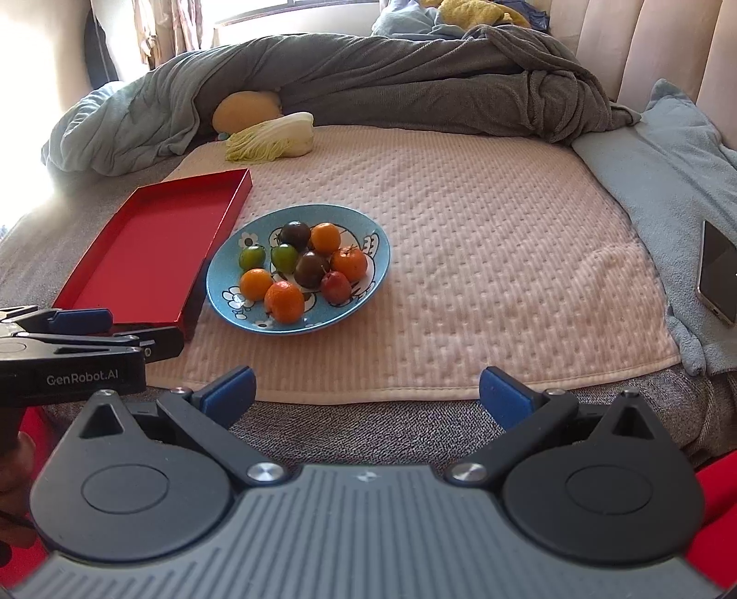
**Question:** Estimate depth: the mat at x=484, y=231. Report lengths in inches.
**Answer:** 16.3in

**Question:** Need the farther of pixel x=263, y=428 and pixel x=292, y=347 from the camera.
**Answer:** pixel x=292, y=347

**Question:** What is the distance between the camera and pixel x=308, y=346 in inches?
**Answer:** 12.7in

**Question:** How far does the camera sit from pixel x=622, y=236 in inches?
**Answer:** 15.6in

